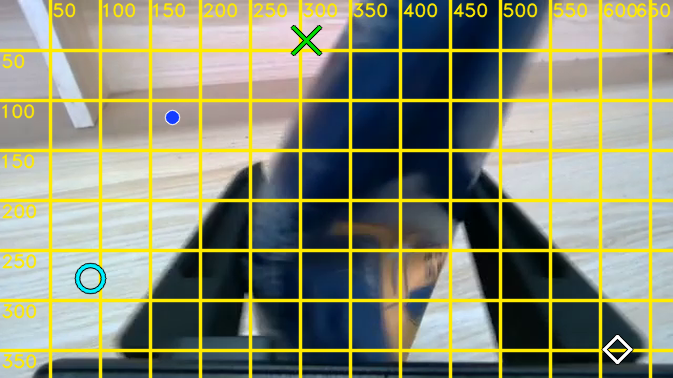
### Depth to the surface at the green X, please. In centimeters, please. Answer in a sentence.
The distance between the camera and the surface at the green X comes out to 43.8 centimetres.

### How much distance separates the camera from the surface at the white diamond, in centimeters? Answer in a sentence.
Seen from the camera, the surface at the white diamond lies at a depth of 6.5 centimetres.

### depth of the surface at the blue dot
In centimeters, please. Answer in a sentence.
The depth of the surface at the blue dot is 36.7 centimetres.

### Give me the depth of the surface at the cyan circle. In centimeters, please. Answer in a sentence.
The z-distance from the camera to the surface at the cyan circle is 20.4 centimetres.

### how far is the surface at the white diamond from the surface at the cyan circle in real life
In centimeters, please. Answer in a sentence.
The surface at the cyan circle and the surface at the white diamond sit about 24.3 centimetres from each other.

